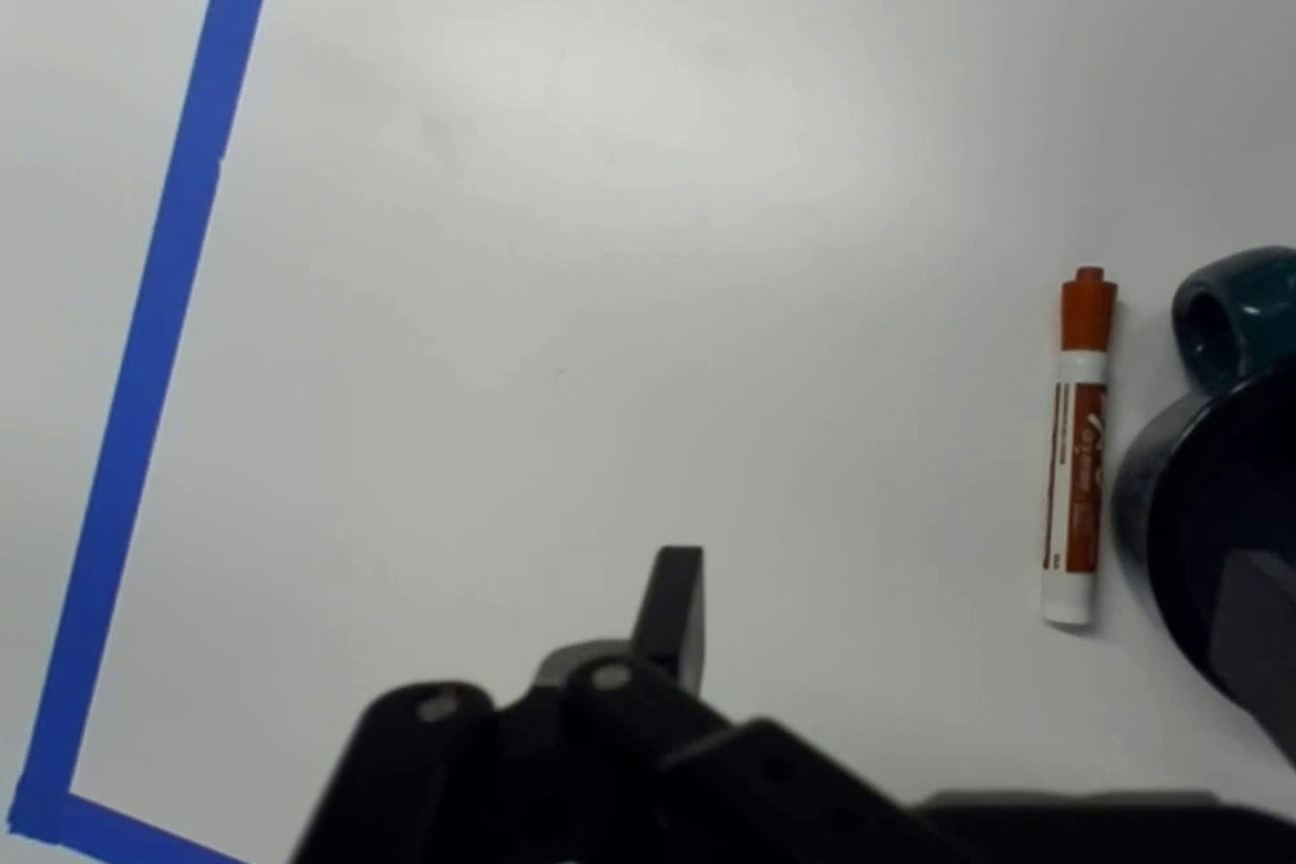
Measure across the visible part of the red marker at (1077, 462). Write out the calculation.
Physical size ≈ 12.4 cm
Edge pixels: (1066, 629), (1090, 267)
Size in the image = √((1090 - 1066)² + (629 - 267)²) = 363 px
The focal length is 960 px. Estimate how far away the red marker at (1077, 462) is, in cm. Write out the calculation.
Depth = focal length · physical size / size in the image = 960 · 12.4 / 363 = 32.8 cm
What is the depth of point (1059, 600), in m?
0.332
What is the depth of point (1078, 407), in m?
0.324
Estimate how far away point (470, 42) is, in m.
0.369
